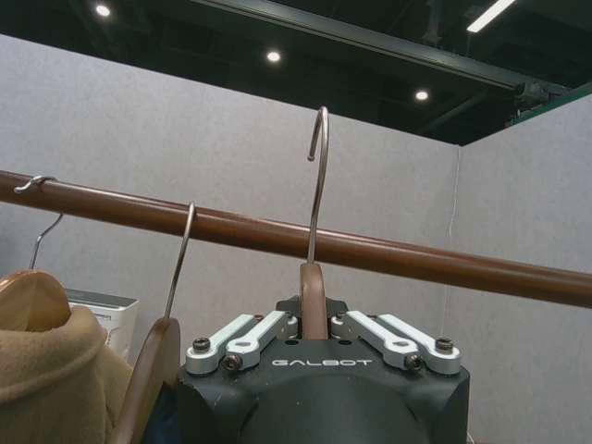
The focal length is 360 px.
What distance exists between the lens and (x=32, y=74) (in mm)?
1780

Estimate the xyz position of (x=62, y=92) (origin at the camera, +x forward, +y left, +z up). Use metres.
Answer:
(1.799, 1.151, 0.663)

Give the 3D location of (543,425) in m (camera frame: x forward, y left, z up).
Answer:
(1.358, -0.934, -0.749)

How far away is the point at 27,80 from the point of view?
177.5 cm

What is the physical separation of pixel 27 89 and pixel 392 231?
2.007m

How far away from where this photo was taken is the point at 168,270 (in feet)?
5.999

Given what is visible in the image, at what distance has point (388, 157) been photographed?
2.057 m

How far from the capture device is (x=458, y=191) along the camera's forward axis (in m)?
2.110

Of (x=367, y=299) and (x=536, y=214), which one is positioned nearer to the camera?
(x=536, y=214)

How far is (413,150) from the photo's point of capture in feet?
6.850

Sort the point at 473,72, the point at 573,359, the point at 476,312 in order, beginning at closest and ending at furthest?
the point at 573,359
the point at 476,312
the point at 473,72

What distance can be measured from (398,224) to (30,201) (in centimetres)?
193.7

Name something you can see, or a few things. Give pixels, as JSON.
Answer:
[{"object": "hanger", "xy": [313, 305]}]

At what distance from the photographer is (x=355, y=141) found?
6.660 feet

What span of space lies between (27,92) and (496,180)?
2.370 metres

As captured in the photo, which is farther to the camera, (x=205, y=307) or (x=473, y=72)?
(x=473, y=72)

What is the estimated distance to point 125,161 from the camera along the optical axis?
6.006 ft

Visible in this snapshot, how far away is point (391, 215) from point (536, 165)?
2.344ft
